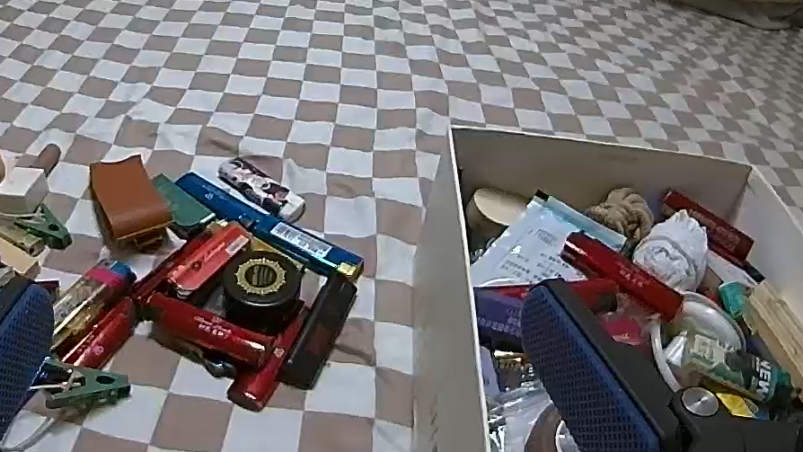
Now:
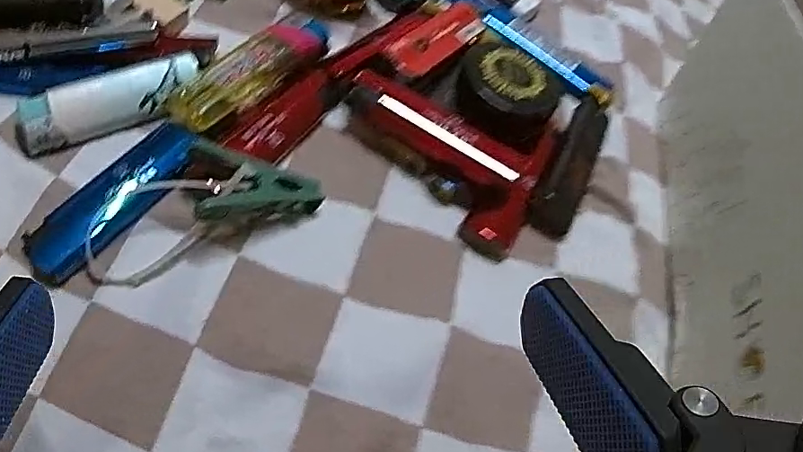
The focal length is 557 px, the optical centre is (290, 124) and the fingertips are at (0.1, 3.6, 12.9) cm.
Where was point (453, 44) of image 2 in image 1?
[222, 259]
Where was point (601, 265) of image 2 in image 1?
[343, 401]
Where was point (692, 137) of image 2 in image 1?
[423, 287]
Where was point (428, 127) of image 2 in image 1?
[201, 327]
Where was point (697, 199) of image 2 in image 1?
[422, 337]
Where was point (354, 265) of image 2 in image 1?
[155, 425]
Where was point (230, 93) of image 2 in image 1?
[67, 322]
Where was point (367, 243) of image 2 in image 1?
[164, 411]
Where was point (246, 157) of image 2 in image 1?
[76, 366]
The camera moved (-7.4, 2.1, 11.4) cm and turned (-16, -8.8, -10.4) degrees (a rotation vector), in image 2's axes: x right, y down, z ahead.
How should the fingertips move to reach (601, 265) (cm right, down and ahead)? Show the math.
Match in image 1: (343, 401)
Lens distortion: too large to triangulate
Depth by eye ≈ 20.0 cm
Right of the camera ≈ 12.9 cm
Down from the camera ≈ 5.9 cm
Offset = (right, down, depth) − fingertips = (12.9, 5.9, 20.0) − (0.1, 3.6, 12.9) = (12.8, 2.3, 7.1) cm
If I closed now, would that point be between the fingertips? no
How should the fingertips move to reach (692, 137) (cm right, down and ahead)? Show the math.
Match in image 1: (423, 287)
Lens distortion: too large to triangulate
Depth by eye ≈ 21.9 cm
Right of the camera ≈ 19.6 cm
Down from the camera ≈ 0.7 cm
Offset = (right, down, depth) − fingertips = (19.6, 0.7, 21.9) − (0.1, 3.6, 12.9) = (19.5, -2.9, 9.0) cm
If I closed now, would that point be between the fingertips? no
